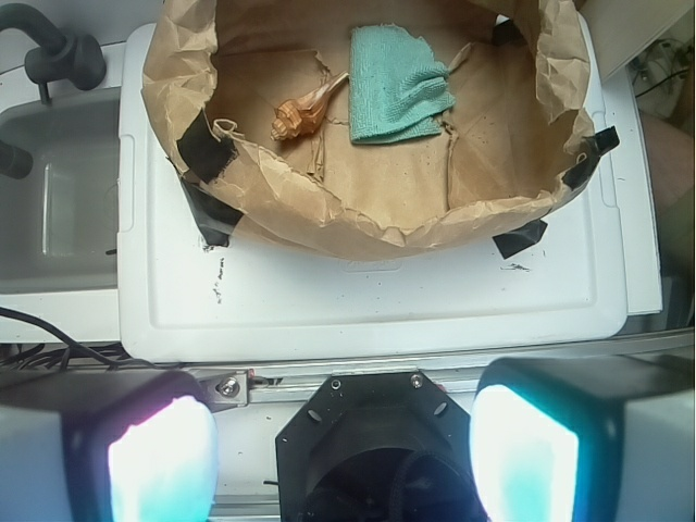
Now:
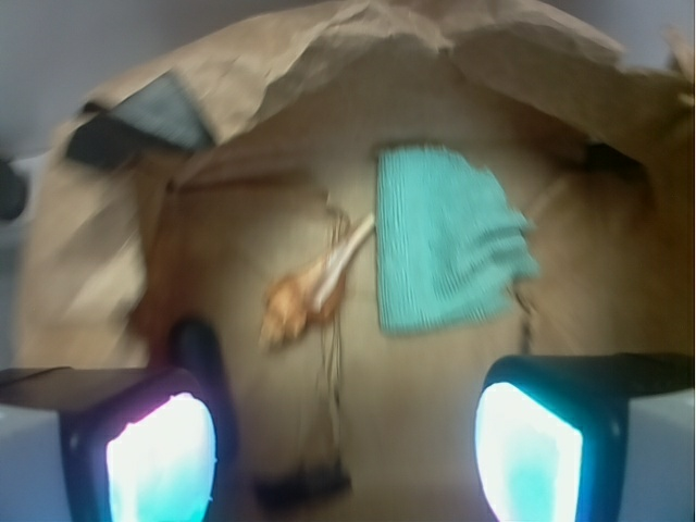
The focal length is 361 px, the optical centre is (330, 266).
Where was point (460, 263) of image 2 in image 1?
[402, 96]
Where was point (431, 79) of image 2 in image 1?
out of view
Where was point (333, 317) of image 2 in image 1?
[319, 131]
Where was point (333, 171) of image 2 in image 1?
[321, 43]
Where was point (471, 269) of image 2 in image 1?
[409, 99]
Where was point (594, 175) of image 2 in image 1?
[498, 47]
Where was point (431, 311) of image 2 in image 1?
[383, 127]
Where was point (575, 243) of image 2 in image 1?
[485, 91]
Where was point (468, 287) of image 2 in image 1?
[408, 113]
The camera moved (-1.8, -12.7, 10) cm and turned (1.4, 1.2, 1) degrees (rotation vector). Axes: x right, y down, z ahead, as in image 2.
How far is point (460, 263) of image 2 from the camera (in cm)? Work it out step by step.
Same point in image 1: (402, 96)
Lens distortion: small
Without the rotation = (402, 96) rotated by (-1.4, -1.2, -1) degrees = (391, 106)
Disparity in y = 106 - 263 = -157 px
Pixels from centre = 106 - 266 = -160 px
Depth = (focal length · move down - pixels from centre · move ahead) / disparity = (361 · (-12.7) - (-160) · 10) / (-157) = (-4584.7 - (-1600)) / (-157) = -2984.7 / (-157) = 19.0 cm
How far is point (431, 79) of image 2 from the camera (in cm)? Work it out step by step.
Same point in image 1: out of view, so can't triangulate
Estimated depth ≈ 16.3 cm
